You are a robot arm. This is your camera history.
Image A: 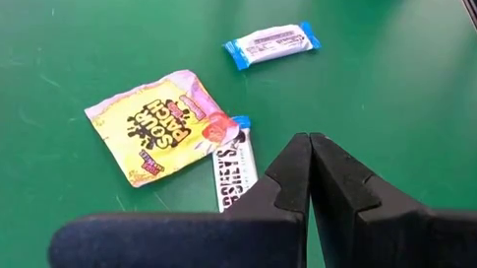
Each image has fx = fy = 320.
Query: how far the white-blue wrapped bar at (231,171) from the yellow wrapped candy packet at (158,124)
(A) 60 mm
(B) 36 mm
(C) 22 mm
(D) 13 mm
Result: (A) 60 mm
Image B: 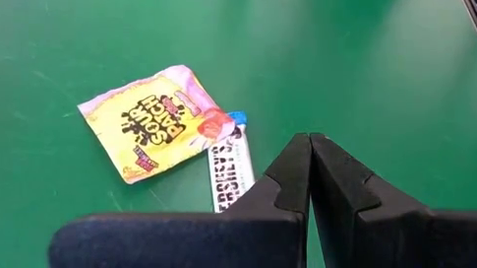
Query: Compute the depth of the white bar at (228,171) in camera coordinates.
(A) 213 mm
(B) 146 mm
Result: (A) 213 mm
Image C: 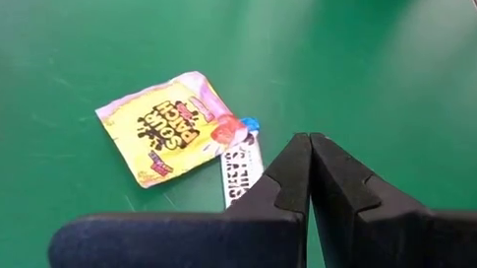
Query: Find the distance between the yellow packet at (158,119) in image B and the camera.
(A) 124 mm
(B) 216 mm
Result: (B) 216 mm
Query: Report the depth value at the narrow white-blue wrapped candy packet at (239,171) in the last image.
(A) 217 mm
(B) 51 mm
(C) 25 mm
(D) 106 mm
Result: (A) 217 mm
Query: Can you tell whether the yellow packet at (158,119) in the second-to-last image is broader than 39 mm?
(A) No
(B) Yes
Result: (B) Yes
